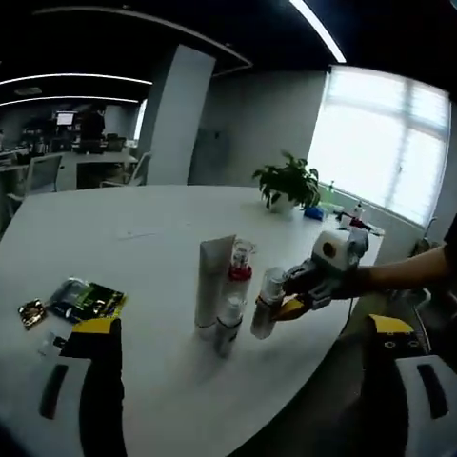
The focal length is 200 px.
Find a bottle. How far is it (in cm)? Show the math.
Location: (270, 297)
Opposite edges: (256, 299), (279, 306)
Span in pixels = √((279 - 256)² + (306 - 299)²) = 24 px
True span ≈ 3.2 cm
Depth = focal length · true span / span in pixels = 200 · 3.2 / 24 = 26.7 cm
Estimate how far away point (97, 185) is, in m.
2.821
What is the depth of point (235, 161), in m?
3.371
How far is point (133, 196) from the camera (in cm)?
88.2
